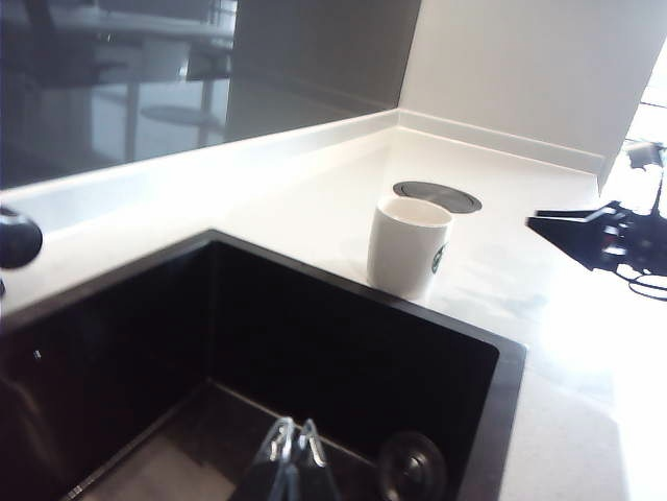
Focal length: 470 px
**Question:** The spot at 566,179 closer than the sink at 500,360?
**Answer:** no

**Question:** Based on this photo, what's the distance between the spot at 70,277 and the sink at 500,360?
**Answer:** 417 mm

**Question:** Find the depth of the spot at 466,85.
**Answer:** 1326 mm

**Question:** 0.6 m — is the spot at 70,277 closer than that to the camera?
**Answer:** yes

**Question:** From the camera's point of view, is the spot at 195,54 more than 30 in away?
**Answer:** no

